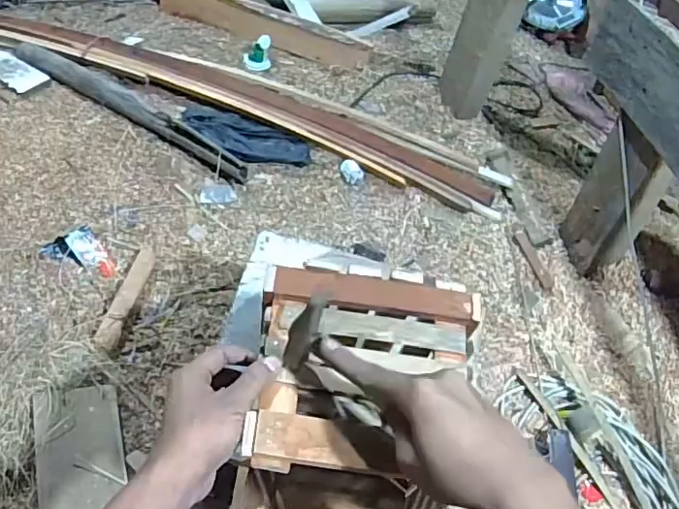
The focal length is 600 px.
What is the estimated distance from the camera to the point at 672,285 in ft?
3.64

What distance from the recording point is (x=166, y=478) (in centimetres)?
39.0

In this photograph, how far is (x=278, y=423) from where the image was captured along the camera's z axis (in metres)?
0.43

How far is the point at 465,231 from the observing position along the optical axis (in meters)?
1.19

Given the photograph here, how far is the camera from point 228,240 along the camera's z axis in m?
1.06

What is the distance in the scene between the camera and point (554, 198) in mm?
1277
